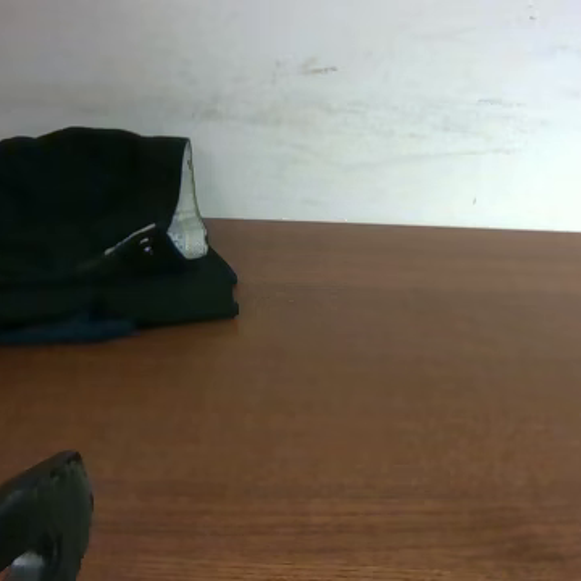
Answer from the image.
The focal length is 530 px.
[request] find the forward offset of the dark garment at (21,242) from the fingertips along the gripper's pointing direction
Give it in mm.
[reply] Approximately 313 millimeters.
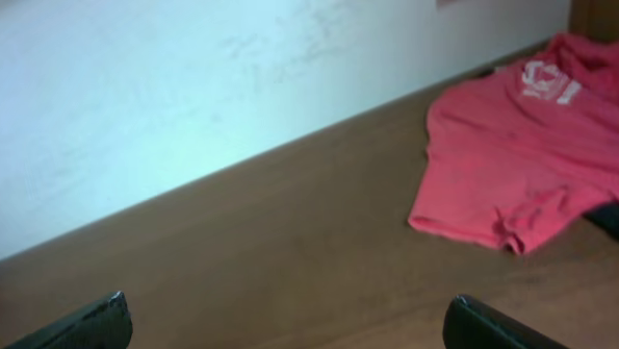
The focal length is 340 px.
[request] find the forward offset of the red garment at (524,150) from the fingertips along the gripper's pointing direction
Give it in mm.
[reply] Approximately 309 millimeters.
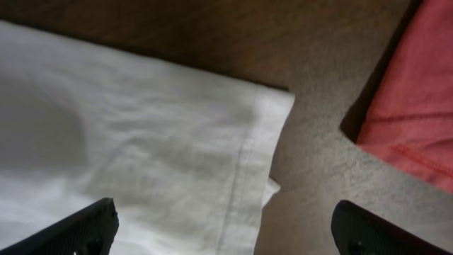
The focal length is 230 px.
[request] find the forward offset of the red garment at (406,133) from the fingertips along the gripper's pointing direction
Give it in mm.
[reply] Approximately 46 millimeters.
